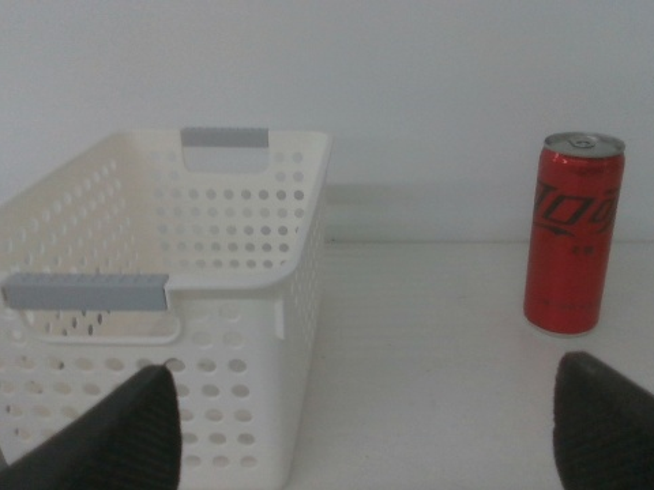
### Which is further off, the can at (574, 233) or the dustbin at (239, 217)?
It would be the dustbin.

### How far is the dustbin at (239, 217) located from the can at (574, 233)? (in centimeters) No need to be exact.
They're about 28 cm apart.

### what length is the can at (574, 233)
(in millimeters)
Probably 148 mm.

